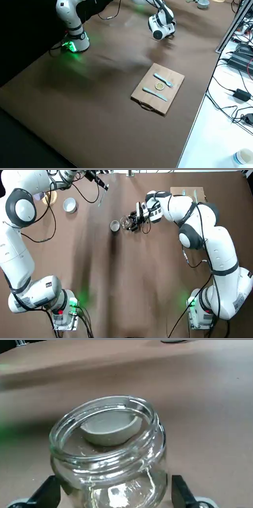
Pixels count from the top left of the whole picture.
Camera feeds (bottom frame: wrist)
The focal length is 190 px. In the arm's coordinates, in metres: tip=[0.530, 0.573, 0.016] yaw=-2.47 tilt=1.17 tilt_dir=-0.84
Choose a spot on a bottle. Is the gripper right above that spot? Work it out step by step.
Bottle: at (108, 462)
Where the gripper would land: (120, 490)
Gap right in the picture ≈ 0.004 m
Gap up in the picture ≈ -0.025 m (measured parallel to the ground, though from here the point appears above the landing spot)
Picture right, in the arm's axes = (cos(yaw), sin(yaw)) = (cos(-2.47), sin(-2.47)) = (-0.783, -0.622)
Picture up, in the arm's axes = (-sin(yaw), cos(yaw)) = (0.622, -0.783)
Move = gap right * picture right + gap up * picture up = 0.004 * (-0.783, -0.622) + (-0.025) * (0.622, -0.783) = (-0.019, 0.017) m
Target = tip + move = (0.530, 0.573) + (-0.019, 0.017) = (0.511, 0.590) m
Length of the move = sqrt((-0.019)^2 + 0.017^2) = 0.025 m
Lined up (within 0.02 m)? 0.025 >= 0.02, so no
